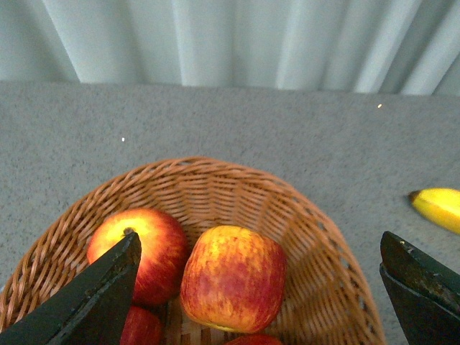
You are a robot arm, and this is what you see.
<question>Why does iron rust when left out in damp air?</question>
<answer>Iron reacts with oxygen and water to form iron oxides, which we call rust.</answer>
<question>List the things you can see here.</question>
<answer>Apples, woven basket, yellow object, grey surface, gripper fingers</answer>
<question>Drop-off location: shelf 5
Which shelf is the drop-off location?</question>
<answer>Shelf 5</answer>
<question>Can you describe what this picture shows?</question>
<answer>A round woven basket holding red and yellow apples sits on a grey speckled surface, with part of a yellow object off to the right and dark gripper fingers in the foreground.</answer>
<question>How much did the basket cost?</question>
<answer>I can't tell the basket's price from the photo.</answer>
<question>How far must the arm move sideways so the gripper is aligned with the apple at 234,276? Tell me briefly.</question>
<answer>Close to 0.6 centimeters to the left.</answer>
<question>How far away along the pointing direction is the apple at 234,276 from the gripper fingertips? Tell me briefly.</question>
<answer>About 4.4 centimeters, forward only.</answer>
